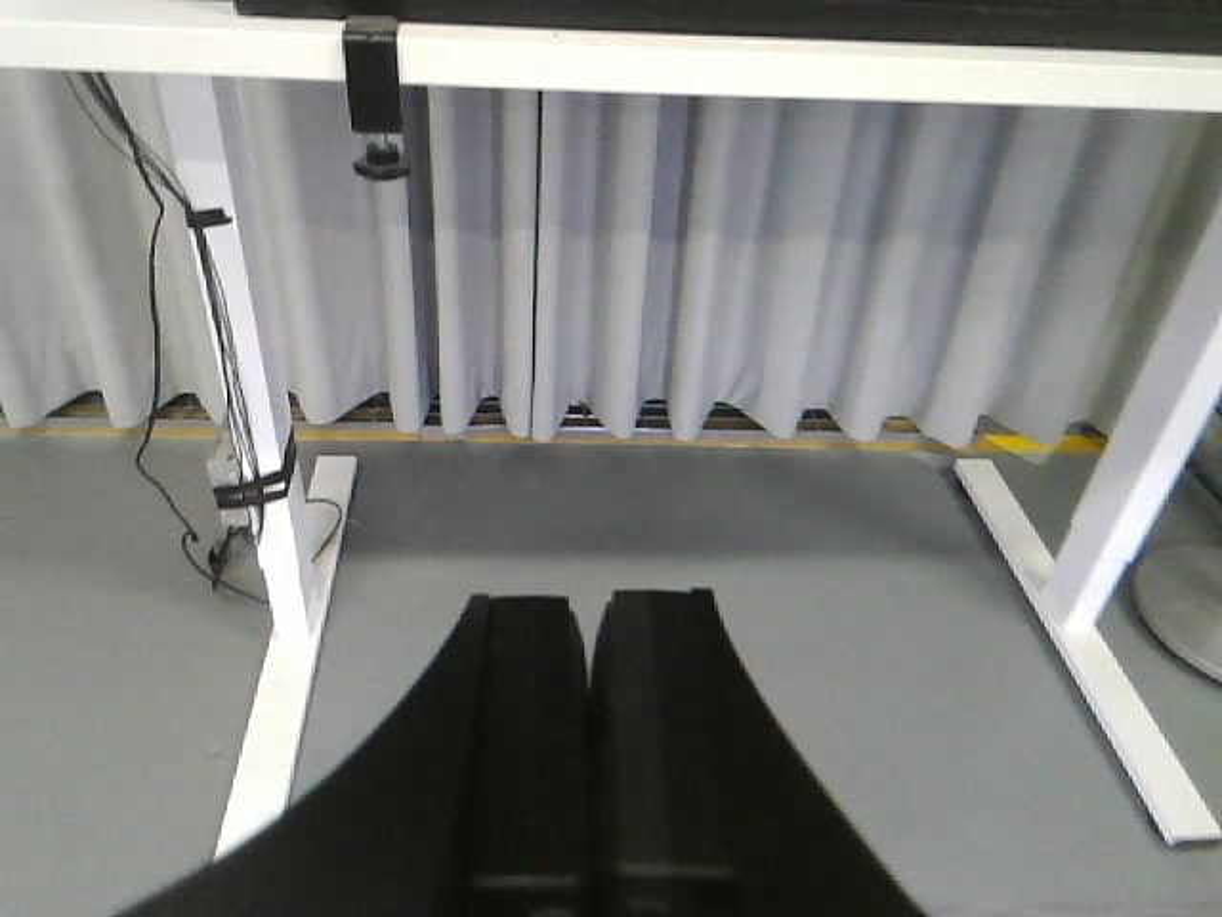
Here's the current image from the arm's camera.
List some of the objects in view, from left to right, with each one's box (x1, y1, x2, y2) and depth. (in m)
white metal table frame: [0, 0, 1222, 852], 0.553 m
white curtain: [0, 73, 1222, 445], 1.486 m
white power adapter: [206, 426, 250, 529], 1.028 m
black clamp: [214, 434, 296, 510], 1.055 m
black clamp: [344, 15, 409, 181], 0.544 m
round metal base: [1132, 546, 1222, 682], 1.378 m

